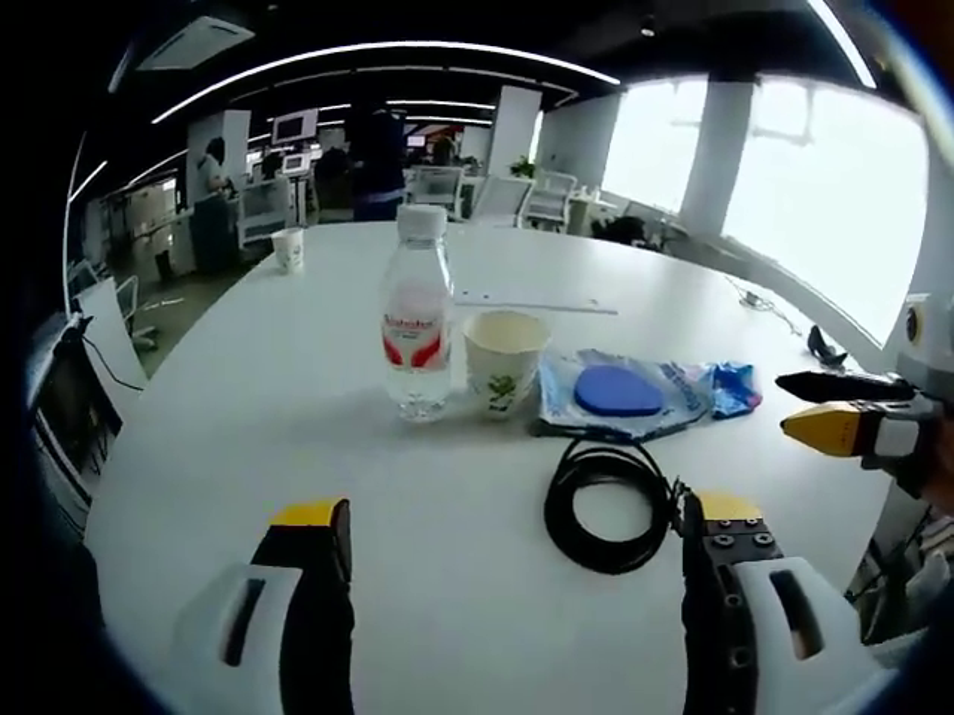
Q: What does the paper cup @ (504, 341) measure lengthwise, in centimeters? No need to be exact.
A: A ruler laid along the paper cup @ (504, 341) would read about 9 centimeters.
Q: How wide does the hand have to open to take the paper cup @ (504, 341), in centimeters? No need to be exact.
A: The real width of the paper cup @ (504, 341) is roughly 6 centimeters.
Q: Which one's further back, the paper cup @ (504, 341) or the red-and-white label?
A: Between the paper cup @ (504, 341) and the red-and-white label, the more distant from the lens is the paper cup.
